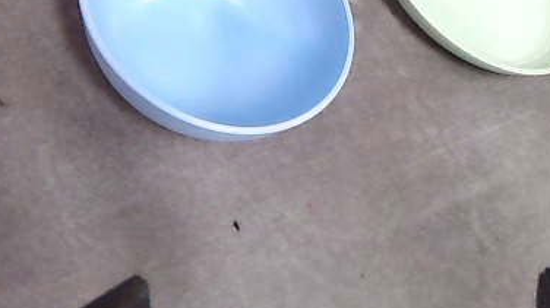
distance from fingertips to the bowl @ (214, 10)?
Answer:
28.0 centimetres.
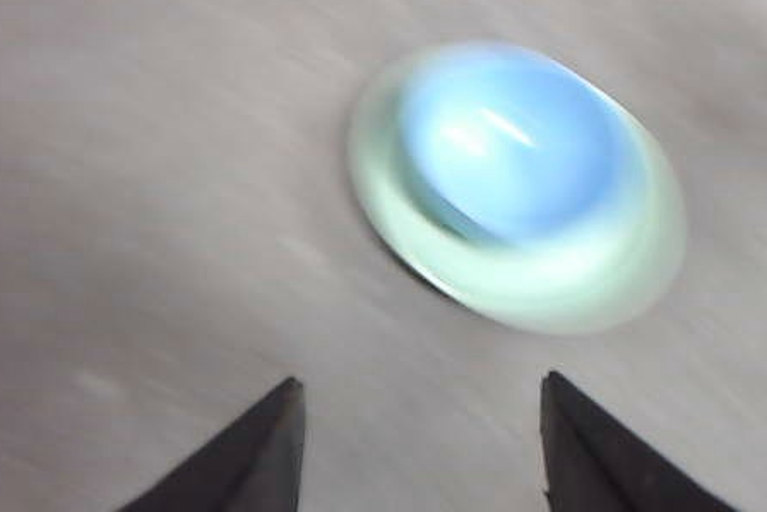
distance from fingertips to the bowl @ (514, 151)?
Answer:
40.2 centimetres.
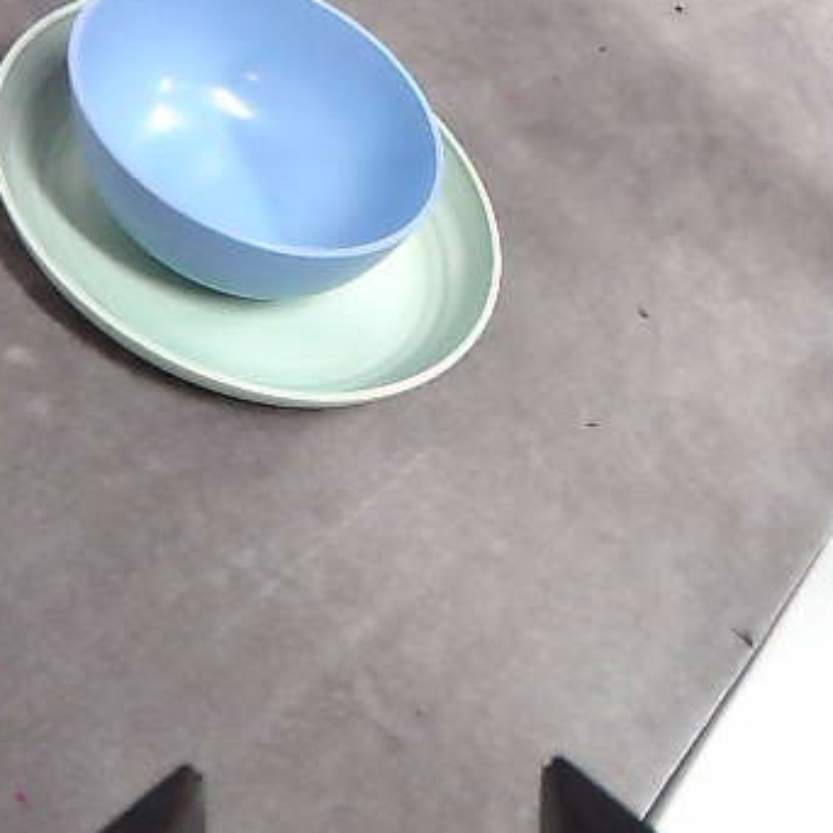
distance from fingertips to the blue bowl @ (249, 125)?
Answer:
38.3 centimetres.
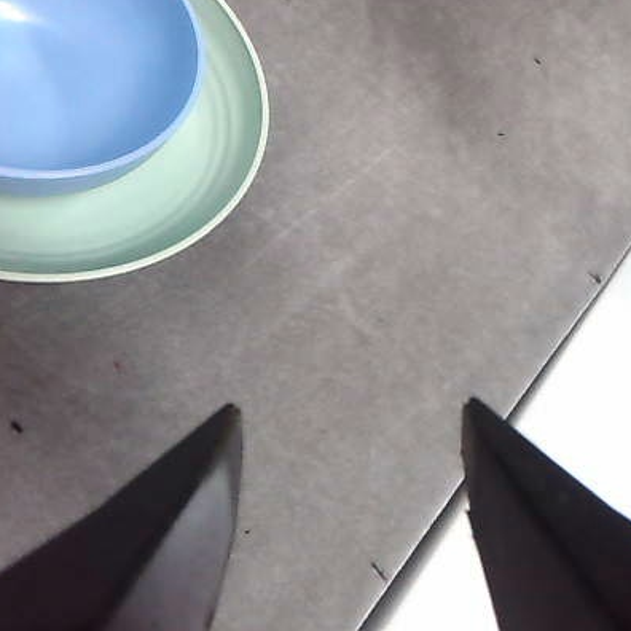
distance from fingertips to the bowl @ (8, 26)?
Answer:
29.6 centimetres.
